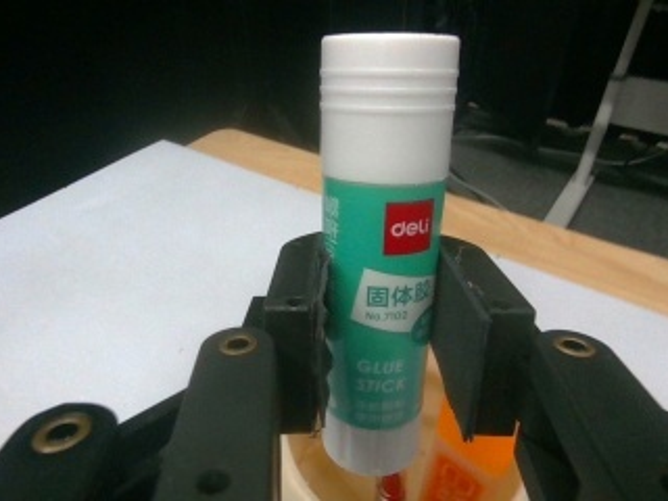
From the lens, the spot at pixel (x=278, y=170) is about 513 mm away.
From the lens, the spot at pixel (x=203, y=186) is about 446 mm away.
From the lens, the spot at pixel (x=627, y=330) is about 298 mm away.
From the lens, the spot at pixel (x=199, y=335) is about 302 mm away.
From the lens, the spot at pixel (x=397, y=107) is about 77 mm away.
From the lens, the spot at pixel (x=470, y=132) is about 1946 mm away.
